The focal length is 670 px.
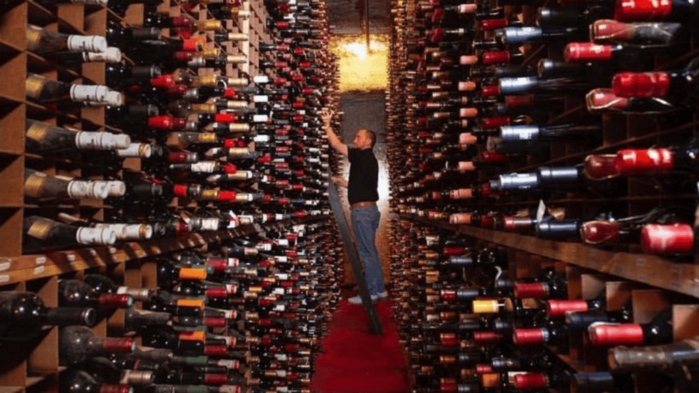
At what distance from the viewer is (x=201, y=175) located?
2.44 meters

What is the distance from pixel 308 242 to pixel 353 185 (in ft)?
2.48

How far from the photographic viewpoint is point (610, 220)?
111 centimetres

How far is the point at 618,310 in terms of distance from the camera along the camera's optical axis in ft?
3.90

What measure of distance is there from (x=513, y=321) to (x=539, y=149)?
0.45 metres

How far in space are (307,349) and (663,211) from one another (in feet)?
11.6

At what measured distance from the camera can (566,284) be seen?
1499mm

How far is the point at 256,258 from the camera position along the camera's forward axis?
3617 millimetres

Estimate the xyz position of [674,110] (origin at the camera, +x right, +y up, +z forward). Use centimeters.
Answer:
(48, 13, 99)

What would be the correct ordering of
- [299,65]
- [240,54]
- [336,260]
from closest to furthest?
[240,54] → [299,65] → [336,260]

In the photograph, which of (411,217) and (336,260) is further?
(336,260)

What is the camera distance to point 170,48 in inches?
72.2

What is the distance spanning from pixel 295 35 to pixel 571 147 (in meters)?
3.83

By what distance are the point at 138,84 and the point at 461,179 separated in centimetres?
159

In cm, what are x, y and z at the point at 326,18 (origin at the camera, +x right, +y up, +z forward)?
(-25, 192, 720)

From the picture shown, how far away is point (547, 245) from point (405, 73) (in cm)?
373

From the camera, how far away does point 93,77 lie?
5.23 feet

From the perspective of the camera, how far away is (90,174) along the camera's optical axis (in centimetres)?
156

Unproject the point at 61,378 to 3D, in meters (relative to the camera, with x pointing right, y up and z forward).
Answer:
(-0.58, -0.37, 1.34)

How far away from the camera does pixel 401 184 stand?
6465mm

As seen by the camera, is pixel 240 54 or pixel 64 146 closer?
pixel 64 146

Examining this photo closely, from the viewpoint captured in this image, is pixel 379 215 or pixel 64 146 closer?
pixel 64 146

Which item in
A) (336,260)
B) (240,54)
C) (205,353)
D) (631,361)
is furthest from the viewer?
(336,260)
